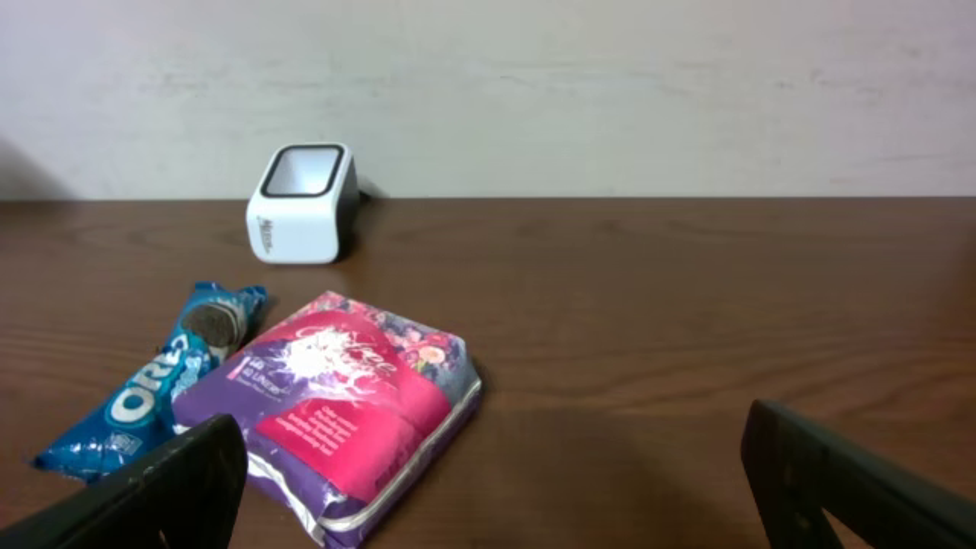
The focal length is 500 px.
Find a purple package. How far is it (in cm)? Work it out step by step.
Pixel: (346, 391)
Edges: (259, 486), (398, 315)
Apparent size = sqrt((398 - 259)^2 + (486 - 315)^2) = 220 px
True size: about 12.0 cm
Distance from the camera = focal length * true size / apparent size = 500 * 12.0 / 220 = 27.3 cm
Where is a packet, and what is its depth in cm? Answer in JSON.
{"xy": [127, 427], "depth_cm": 27.6}
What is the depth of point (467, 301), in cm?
42.1
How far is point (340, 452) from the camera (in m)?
0.228
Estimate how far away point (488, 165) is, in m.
0.589
